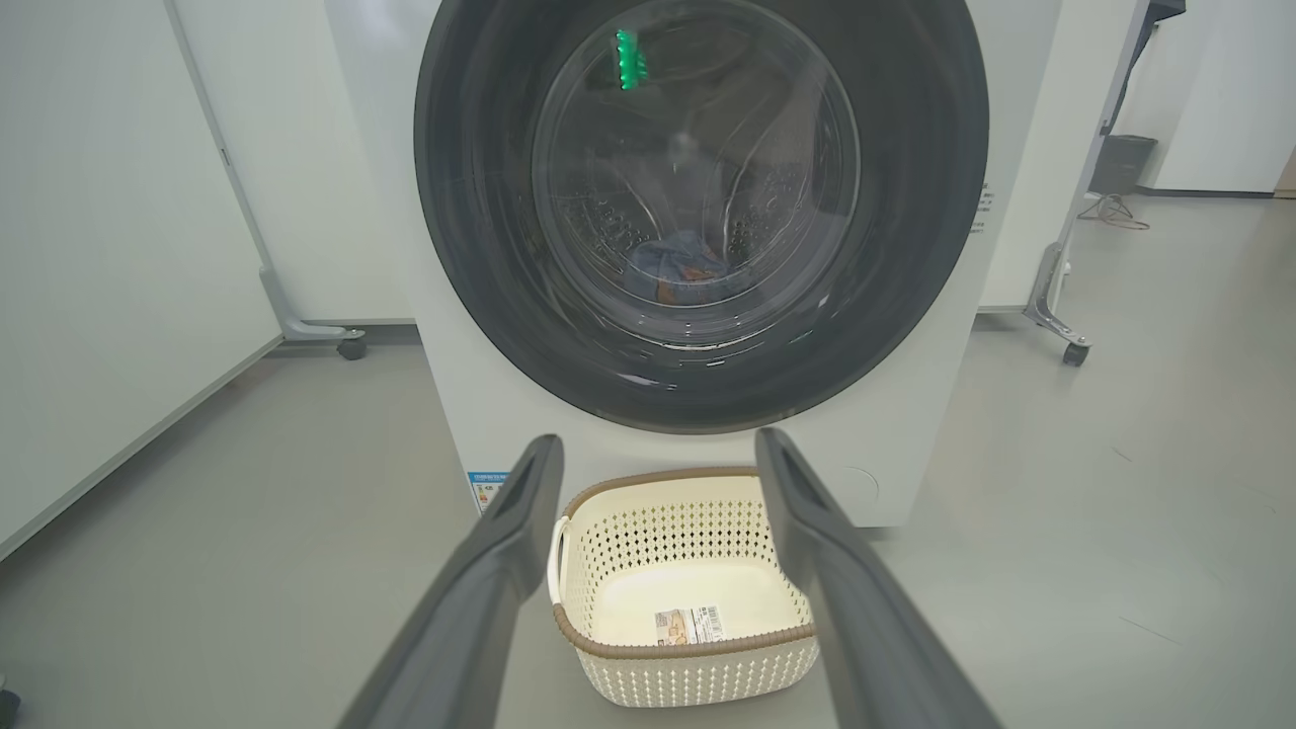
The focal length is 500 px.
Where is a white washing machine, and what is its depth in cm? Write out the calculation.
Position in the image: (685, 178)
Opposite edges: (401, 263), (988, 263)
Size in the image = 988 - 401 = 587 px
Physical size ≈ 55.6 cm
Depth = focal length × physical size / size in the image = 500 × 55.6 / 587 = 47.4 cm
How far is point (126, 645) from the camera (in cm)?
46.7
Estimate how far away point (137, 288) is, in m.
0.780
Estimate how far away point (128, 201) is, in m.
0.757
